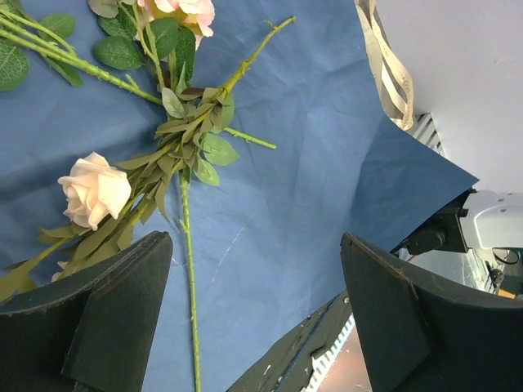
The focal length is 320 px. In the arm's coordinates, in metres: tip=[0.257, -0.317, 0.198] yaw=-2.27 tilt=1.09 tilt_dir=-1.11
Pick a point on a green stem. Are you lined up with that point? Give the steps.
Green stem: at (184, 185)
Going straight down, the gripper lands at: (134, 228)
Error right in the image ≈ 0.039 m
Error up in the image ≈ 0.041 m
Image right, in the arm's axes = (cos(yaw), sin(yaw)) = (cos(-2.27), sin(-2.27)) = (-0.644, -0.765)
Image up, in the arm's axes = (-sin(yaw), cos(yaw)) = (0.765, -0.644)
Move = error right × image right + error up × image up = 0.039 × (-0.644, -0.765) + 0.041 × (0.765, -0.644) = (0.006, -0.056) m
Target = tip + move = (0.257, -0.317) + (0.006, -0.056) = (0.263, -0.373) m
Length of the move = √(0.006² + (-0.056)²) = 0.056 m
Lined up (within 0.02 m)? 0.056 ≥ 0.02, so no
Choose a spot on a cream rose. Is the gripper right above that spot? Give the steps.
Cream rose: at (96, 189)
Going straight down, the gripper lands at: (134, 228)
Error right in the image ≈ -0.050 m
Error up in the image ≈ 0.026 m
Image right, in the arm's axes = (cos(yaw), sin(yaw)) = (cos(-2.27), sin(-2.27)) = (-0.644, -0.765)
Image up, in the arm's axes = (-sin(yaw), cos(yaw)) = (0.765, -0.644)
Move = error right × image right + error up × image up = -0.050 × (-0.644, -0.765) + 0.026 × (0.765, -0.644) = (0.052, 0.022) m
Target = tip + move = (0.257, -0.317) + (0.052, 0.022) = (0.309, -0.295) m
Length of the move = √(0.052² + 0.022²) = 0.056 m
Lined up (within 0.02 m)? 0.056 ≥ 0.02, so no
